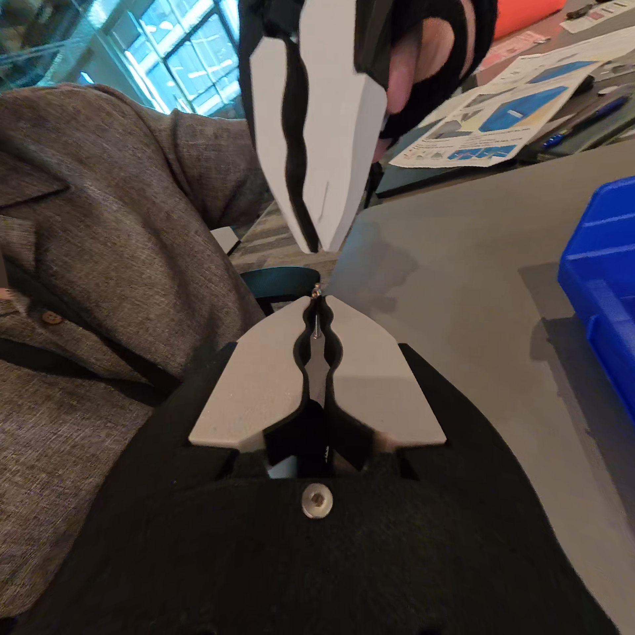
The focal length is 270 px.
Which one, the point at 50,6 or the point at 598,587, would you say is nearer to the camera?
the point at 598,587

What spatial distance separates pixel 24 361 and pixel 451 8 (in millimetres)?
302

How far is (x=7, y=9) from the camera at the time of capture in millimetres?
2957

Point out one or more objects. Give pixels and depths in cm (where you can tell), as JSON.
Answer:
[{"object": "grey table", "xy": [446, 309], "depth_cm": 28.9}, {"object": "small metal screw", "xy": [316, 326]}, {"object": "grey shirt", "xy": [103, 206], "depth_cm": 26.3}]

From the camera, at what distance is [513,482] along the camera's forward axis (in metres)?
0.057

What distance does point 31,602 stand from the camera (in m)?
0.181

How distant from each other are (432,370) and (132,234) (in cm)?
30.7

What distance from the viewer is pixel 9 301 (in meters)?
0.191

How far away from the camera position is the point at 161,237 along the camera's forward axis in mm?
298

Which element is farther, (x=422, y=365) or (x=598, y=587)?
(x=598, y=587)

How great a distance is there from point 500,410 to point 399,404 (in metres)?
0.184

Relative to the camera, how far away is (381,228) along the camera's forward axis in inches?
17.93

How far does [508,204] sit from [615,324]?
259 mm

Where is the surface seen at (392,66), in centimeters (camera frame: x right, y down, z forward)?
(2.7, -9.0, 9.6)

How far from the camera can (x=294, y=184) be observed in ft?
0.373

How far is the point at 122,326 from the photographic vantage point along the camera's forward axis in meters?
0.239

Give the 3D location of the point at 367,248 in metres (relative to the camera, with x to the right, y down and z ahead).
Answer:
(0.082, -0.113, 0.434)

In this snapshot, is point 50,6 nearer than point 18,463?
No
